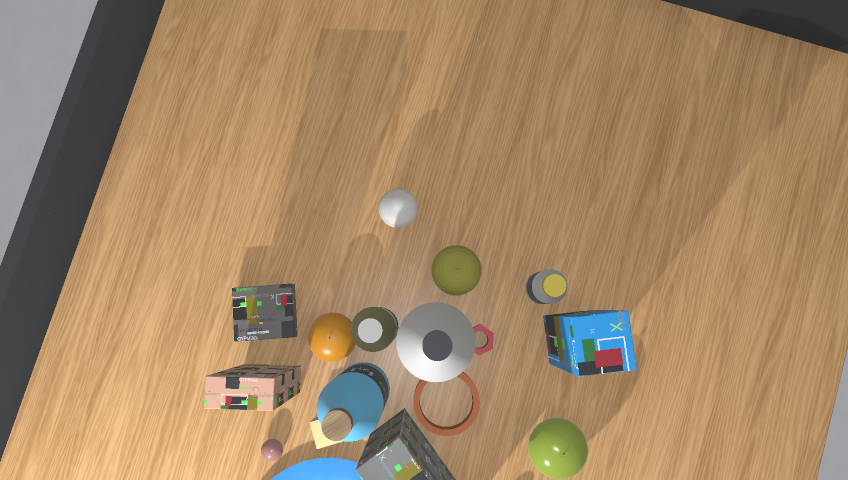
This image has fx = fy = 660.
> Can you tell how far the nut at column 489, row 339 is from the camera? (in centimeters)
roughly 94.6 cm
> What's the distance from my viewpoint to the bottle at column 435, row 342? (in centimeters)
roughly 65.8 cm
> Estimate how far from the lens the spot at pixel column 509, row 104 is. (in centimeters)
roughly 100.2 cm
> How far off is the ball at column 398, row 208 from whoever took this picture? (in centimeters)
roughly 92.8 cm
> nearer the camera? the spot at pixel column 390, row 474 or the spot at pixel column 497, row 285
the spot at pixel column 390, row 474
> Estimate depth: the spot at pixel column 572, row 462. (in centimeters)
roughly 87.8 cm
